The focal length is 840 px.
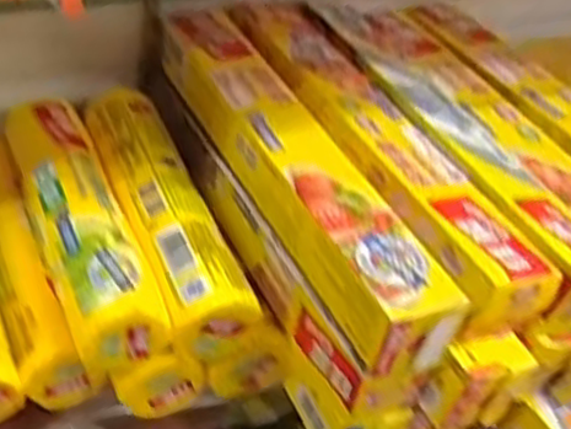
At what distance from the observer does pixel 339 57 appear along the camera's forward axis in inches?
24.34

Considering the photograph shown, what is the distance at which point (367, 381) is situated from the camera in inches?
18.17

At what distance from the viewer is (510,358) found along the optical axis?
20.10 inches

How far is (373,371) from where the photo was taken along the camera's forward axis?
1.492ft

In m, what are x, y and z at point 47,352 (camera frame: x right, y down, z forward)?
(-0.142, 0.082, 0.477)

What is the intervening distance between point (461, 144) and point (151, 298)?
0.754 ft

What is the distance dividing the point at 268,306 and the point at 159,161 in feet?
0.391

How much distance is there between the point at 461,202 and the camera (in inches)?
20.20

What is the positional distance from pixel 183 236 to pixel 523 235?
190mm

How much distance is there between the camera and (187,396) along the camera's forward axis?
51.0 centimetres

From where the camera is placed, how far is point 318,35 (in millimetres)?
639

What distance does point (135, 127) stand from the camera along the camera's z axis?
0.571 meters

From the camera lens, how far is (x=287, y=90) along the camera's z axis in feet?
1.864

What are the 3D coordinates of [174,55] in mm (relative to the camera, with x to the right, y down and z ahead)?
(-83, -112, 610)

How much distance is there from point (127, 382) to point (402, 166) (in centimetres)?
20.9

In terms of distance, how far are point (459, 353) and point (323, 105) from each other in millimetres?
183

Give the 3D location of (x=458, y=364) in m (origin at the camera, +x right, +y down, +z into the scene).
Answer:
(0.090, 0.083, 0.479)
